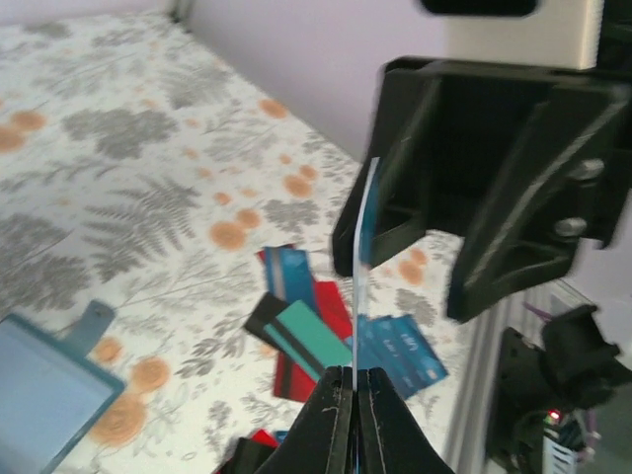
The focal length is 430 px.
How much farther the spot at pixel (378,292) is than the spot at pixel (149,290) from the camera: 12.4 cm.
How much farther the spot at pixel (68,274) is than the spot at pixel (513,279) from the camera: 26.1 cm.
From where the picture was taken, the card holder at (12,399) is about 30.1 cm away.
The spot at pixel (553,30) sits 13.9 cm from the camera.
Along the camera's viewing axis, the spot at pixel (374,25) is 65.1 cm out.
